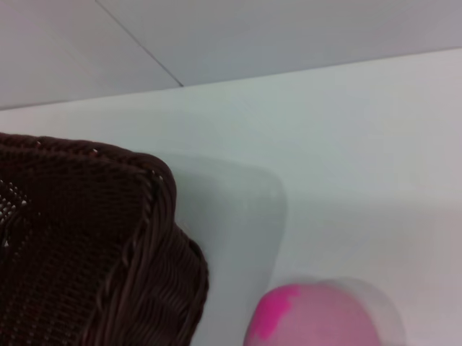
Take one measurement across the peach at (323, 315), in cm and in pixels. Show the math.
Real size ≈ 5.7 cm
Edge pixels: (254, 315), (367, 315)
Size in pixels = 367 - 254 = 113 px
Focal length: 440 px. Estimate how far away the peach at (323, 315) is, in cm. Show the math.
Distance from the camera = focal length * real size / size in pixels = 440 * 5.7 / 113 = 22.2 cm
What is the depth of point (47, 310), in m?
0.340
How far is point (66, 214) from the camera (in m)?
0.365
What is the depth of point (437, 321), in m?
0.212
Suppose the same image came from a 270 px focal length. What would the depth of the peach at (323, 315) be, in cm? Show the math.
Distance from the camera = focal length * real size / size in pixels = 270 * 5.7 / 113 = 13.6 cm
